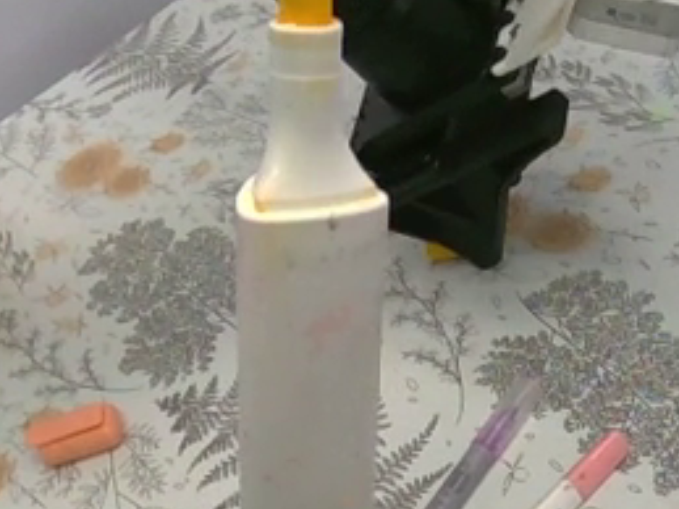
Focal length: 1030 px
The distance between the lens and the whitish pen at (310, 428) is 9.2 cm.
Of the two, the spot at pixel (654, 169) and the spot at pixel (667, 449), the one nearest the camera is the spot at pixel (667, 449).
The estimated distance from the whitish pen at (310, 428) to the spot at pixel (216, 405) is 40.9 cm.
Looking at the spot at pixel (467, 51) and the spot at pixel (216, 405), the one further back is the spot at pixel (216, 405).
